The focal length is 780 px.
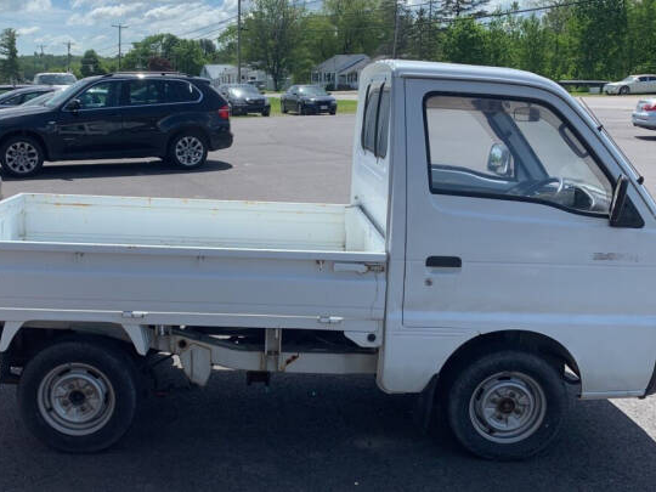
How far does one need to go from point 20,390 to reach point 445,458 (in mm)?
2273

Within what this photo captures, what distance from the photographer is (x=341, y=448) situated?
14.1ft

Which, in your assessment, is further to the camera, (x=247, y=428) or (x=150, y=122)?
(x=150, y=122)

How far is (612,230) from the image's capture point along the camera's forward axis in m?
3.98

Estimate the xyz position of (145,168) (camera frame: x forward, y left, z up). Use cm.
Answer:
(1527, 364, 155)

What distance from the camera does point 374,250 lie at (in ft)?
14.0

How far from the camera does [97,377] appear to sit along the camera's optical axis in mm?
3992

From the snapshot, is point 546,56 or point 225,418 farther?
point 546,56

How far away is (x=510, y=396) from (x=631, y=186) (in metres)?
1.23

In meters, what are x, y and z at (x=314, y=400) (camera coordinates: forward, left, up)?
(4.94, 0.09, -0.98)

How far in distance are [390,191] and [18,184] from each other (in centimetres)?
1090

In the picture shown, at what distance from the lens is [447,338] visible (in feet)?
13.0

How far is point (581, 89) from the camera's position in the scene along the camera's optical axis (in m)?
67.1

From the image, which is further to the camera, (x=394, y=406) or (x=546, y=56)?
(x=546, y=56)

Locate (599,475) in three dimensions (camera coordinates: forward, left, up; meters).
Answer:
(4.14, -1.41, -1.19)

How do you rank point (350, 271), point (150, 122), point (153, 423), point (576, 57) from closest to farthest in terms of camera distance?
point (350, 271)
point (153, 423)
point (150, 122)
point (576, 57)

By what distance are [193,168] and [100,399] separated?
11563 millimetres

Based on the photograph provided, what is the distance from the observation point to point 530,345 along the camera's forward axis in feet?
13.7

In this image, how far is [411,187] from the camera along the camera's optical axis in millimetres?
3869

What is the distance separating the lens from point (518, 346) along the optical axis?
414 centimetres

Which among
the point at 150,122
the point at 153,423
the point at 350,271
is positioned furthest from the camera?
the point at 150,122

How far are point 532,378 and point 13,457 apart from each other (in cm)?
274

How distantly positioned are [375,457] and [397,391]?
45 centimetres
